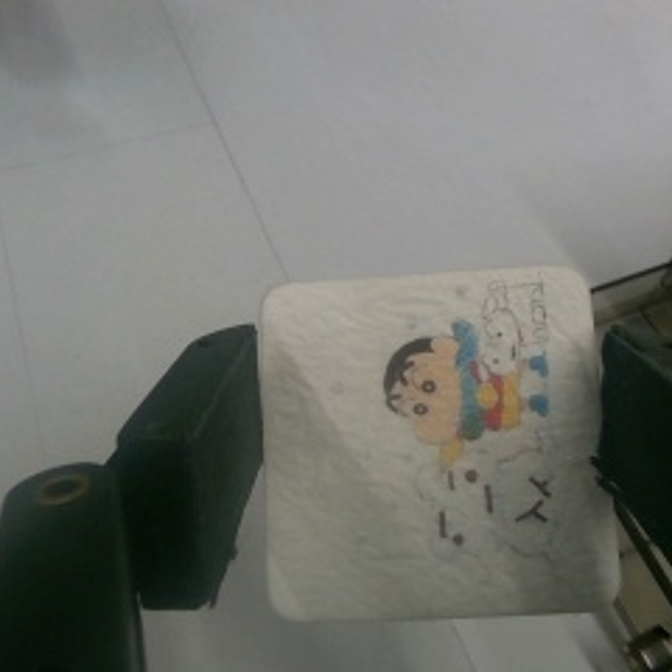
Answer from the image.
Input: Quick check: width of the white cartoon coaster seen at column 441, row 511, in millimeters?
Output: Around 47 millimeters.
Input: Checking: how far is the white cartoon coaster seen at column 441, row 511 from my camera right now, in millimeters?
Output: Around 84 millimeters.
